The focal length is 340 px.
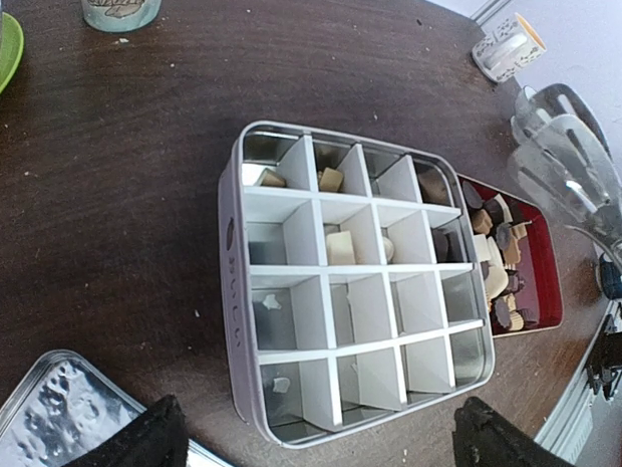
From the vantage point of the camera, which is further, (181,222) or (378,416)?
(181,222)

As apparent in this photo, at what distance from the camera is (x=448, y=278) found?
25.8cm

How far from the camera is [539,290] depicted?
0.369m

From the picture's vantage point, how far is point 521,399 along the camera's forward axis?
0.298m

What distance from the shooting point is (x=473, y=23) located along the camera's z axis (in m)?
0.618

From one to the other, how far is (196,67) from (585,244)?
2.300 ft

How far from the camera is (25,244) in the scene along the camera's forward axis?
0.520 ft

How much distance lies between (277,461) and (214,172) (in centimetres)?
20.1

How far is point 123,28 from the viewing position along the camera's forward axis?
0.229 m

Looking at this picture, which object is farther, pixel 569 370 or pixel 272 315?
pixel 569 370

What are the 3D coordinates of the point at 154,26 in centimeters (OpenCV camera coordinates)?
(-14.3, -19.0, 24.9)

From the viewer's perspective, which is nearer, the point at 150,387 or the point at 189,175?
the point at 150,387

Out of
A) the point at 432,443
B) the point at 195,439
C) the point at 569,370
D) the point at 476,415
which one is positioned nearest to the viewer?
the point at 476,415

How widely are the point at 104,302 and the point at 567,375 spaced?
0.547 metres

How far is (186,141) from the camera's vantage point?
0.751 ft

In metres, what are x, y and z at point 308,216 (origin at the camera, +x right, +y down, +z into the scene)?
(-0.001, -0.010, 0.199)

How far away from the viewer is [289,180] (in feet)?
0.718

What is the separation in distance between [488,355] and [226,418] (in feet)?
0.625

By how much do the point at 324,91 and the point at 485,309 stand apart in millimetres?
240

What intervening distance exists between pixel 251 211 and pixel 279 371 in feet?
0.335

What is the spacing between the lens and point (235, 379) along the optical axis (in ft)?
0.597

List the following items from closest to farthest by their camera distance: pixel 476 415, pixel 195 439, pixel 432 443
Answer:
pixel 476 415 < pixel 195 439 < pixel 432 443

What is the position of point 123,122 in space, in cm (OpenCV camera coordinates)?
(-13.6, -8.2, 21.2)
